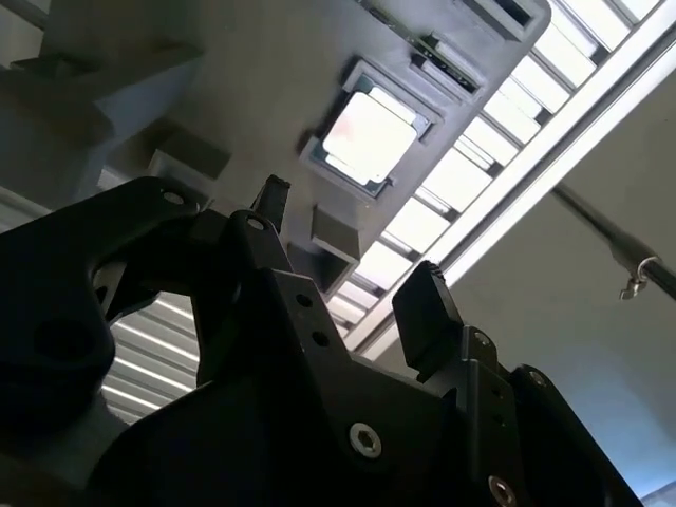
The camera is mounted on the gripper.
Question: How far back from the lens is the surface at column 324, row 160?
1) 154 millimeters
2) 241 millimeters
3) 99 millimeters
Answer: 2)

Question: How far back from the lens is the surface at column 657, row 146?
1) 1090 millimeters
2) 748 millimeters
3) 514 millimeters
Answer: 1)

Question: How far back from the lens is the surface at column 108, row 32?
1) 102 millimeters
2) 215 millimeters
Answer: 2)

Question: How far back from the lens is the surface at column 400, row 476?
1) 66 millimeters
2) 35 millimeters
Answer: 1)

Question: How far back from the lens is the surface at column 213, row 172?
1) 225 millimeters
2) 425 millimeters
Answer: 1)

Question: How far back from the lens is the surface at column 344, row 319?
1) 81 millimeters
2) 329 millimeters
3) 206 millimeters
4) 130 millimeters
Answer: 2)

